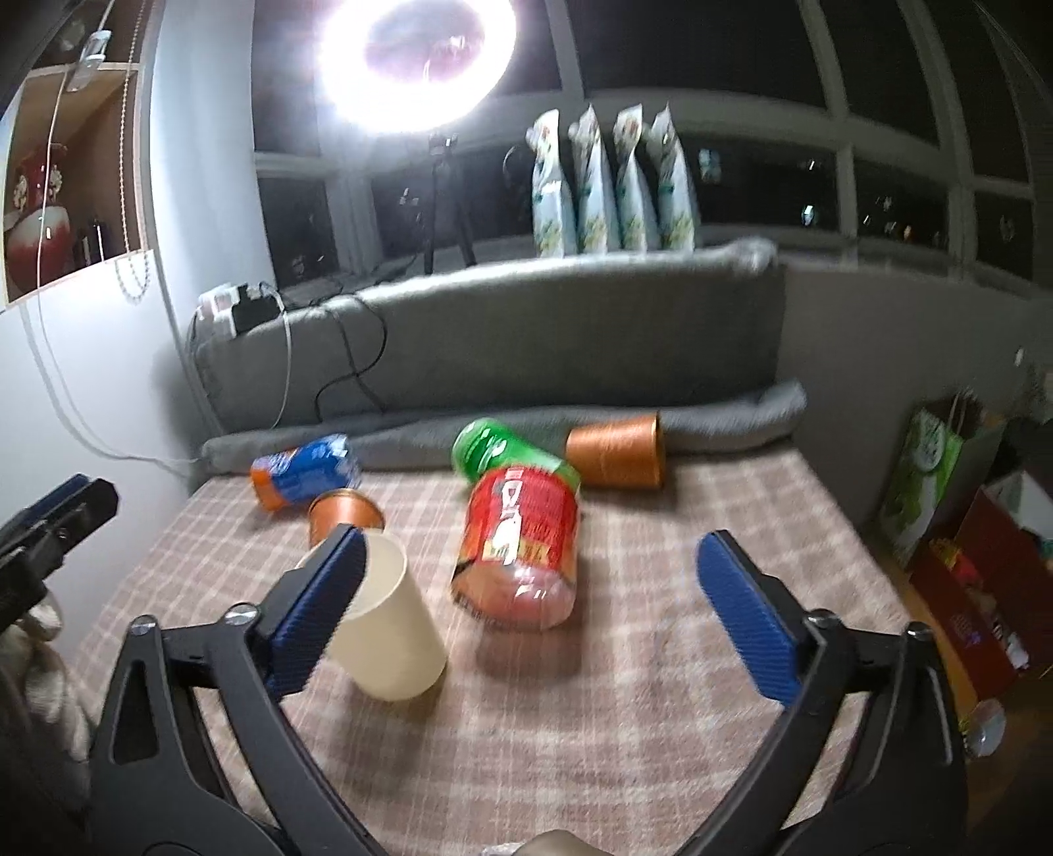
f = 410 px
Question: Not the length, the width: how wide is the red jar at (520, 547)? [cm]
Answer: About 7.2 cm.

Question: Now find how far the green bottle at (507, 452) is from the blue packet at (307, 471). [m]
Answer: About 0.227 m.

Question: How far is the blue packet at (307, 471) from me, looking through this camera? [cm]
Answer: About 39.3 cm.

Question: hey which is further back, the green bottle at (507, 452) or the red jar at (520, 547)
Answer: The green bottle.

